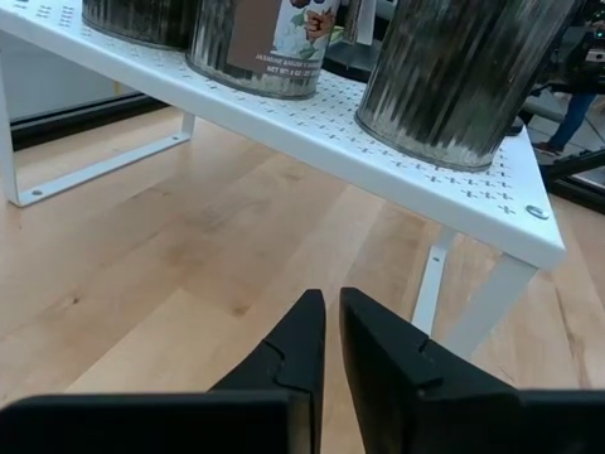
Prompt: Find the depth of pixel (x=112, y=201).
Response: 32.9 cm

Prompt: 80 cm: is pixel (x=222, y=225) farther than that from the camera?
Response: no

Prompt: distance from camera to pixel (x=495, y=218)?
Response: 16.4 cm

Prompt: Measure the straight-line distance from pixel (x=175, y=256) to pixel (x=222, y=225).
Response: 6.0 cm

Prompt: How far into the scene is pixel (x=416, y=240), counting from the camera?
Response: 41.4 cm

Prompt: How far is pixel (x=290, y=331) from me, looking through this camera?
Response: 7.8 cm

